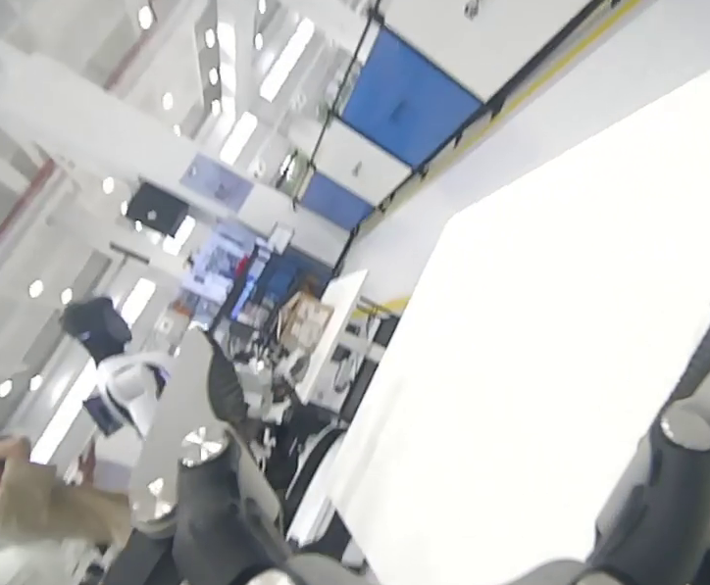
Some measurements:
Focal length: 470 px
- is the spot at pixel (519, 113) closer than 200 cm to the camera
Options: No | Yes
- No
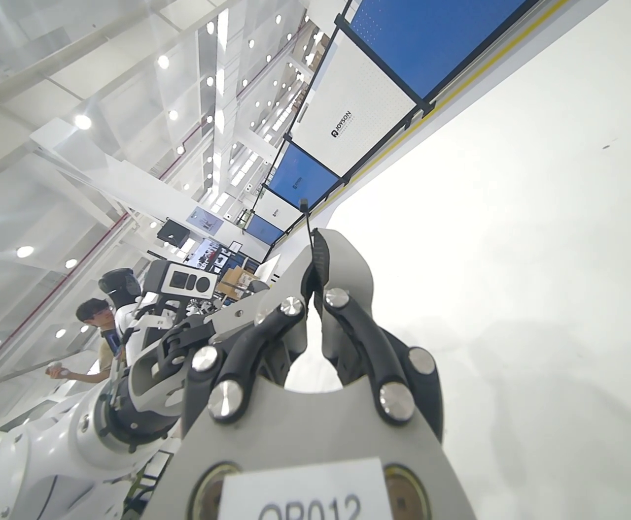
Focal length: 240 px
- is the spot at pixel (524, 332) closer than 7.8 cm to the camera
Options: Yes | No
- No
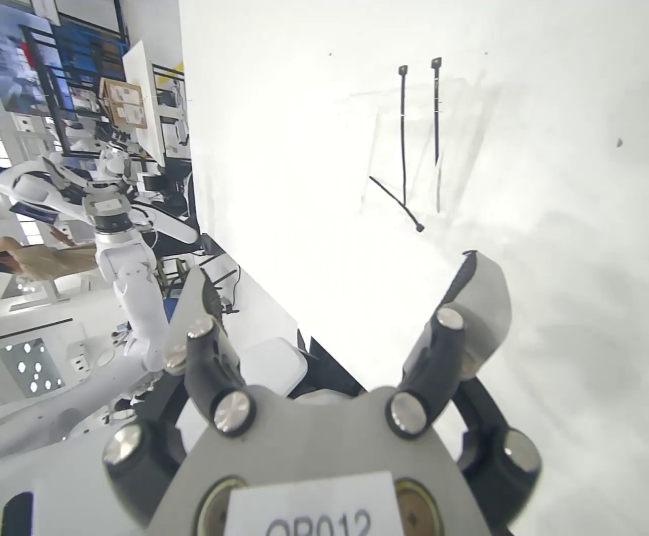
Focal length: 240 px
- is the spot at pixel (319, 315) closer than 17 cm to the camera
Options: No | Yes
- No
